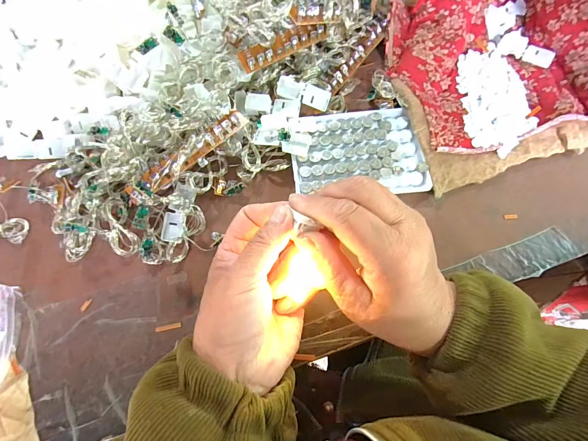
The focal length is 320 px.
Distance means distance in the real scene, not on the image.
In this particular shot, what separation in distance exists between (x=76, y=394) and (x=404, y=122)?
38.7 cm

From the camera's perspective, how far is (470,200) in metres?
0.311

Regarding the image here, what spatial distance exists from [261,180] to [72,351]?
22.4 centimetres

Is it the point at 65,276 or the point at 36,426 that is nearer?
the point at 36,426

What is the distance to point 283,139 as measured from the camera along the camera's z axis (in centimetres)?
30.3

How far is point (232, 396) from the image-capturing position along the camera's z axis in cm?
17.4

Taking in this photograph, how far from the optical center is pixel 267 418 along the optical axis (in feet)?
0.593

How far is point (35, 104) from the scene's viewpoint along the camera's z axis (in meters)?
0.323

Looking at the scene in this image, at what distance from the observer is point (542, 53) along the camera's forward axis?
1.117 feet

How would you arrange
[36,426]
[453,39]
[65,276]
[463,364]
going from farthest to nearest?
[453,39], [65,276], [36,426], [463,364]

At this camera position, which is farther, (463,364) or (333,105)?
(333,105)

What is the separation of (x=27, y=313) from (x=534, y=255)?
18.09 inches

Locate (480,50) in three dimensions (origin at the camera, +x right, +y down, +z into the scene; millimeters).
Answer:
(200, -183, 345)

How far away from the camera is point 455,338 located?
0.195m

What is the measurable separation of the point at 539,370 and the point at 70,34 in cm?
48.2

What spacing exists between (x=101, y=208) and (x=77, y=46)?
0.171 m

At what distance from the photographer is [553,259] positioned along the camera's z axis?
11.56 inches

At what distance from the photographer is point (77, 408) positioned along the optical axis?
0.853 feet

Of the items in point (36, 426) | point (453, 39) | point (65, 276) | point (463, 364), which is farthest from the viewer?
point (453, 39)

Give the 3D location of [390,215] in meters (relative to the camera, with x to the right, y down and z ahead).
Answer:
(0.055, -0.003, 0.183)

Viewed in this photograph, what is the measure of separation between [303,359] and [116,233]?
20.2 centimetres

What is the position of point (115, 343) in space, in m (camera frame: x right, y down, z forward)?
(-0.153, 0.106, 0.275)
